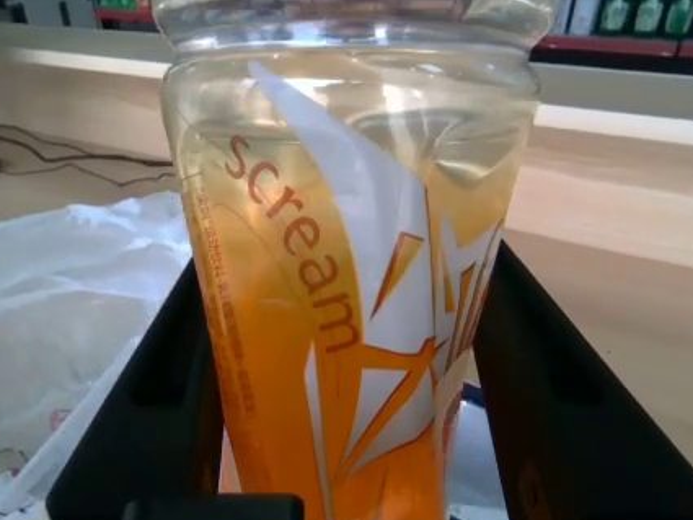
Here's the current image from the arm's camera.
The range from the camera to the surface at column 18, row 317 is 415 millimeters.
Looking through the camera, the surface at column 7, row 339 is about 395 millimeters away.
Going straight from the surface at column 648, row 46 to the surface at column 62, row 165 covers 1633 millimeters.
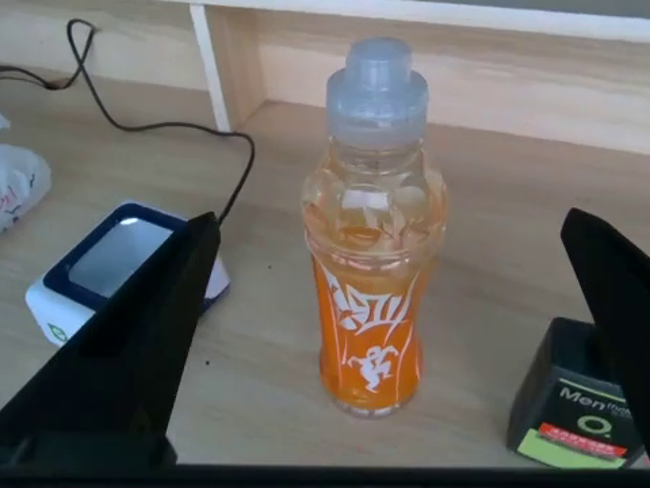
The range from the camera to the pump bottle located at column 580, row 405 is 213 millimeters.
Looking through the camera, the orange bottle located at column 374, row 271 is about 195 millimeters away.
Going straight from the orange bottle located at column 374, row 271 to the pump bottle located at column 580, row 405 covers 130 millimeters.
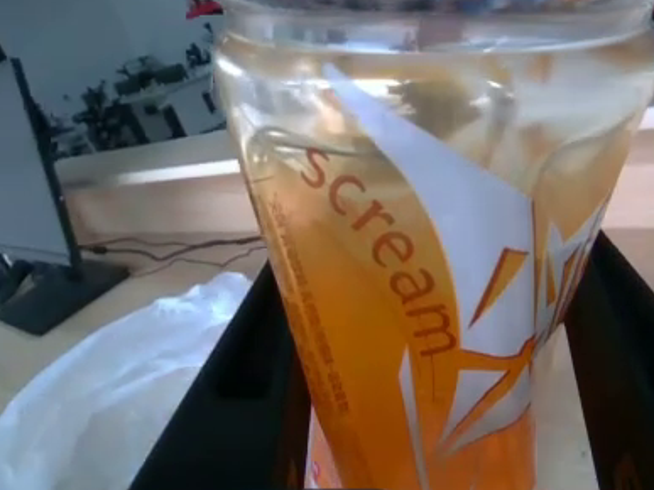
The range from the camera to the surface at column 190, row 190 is 957 millimeters.
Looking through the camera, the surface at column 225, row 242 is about 917 millimeters away.
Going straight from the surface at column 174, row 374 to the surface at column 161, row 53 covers 4007 millimeters.
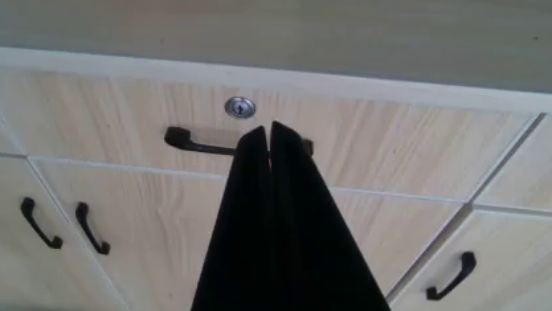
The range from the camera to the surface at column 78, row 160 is 336 millimeters.
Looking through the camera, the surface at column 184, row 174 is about 340 millimeters away.
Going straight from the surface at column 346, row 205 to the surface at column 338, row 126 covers 107 millimeters.
